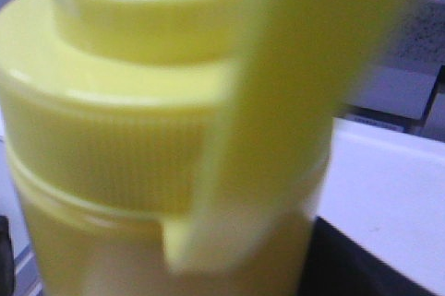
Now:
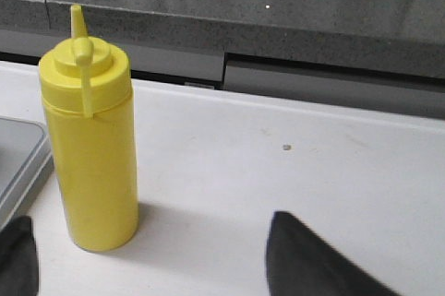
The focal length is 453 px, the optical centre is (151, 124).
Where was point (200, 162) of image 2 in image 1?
hidden
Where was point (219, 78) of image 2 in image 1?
[417, 114]
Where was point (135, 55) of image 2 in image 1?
hidden
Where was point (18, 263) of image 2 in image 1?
on the gripper
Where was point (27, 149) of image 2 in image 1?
hidden
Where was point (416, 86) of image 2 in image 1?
out of view
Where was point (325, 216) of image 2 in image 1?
out of view
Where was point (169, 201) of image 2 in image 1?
out of view
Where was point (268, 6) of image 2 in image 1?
out of view
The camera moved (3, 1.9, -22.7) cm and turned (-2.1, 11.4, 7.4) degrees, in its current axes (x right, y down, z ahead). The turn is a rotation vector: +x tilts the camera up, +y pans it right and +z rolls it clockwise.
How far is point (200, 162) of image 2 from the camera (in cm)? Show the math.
Match in image 1: hidden, so can't triangulate
Depth ≈ 46.7 cm
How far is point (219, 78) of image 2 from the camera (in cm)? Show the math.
Match in image 1: (417, 114)
Lens distortion: small
With the camera's turn undone = (417, 114) rotated by (2.1, -11.4, -7.4) degrees = (304, 73)
Shift in x = 304 - 219 = 85 px
Pixels from centre = 304 - 151 = 153 px
Depth = (focal length × move right - pixels from centre × move ahead) / shift = (453 × 3 - 153 × (-22.7)) / 85 = (1359 - (-3473.1)) / 85 = 4832.1 / 85 = 56.8 cm
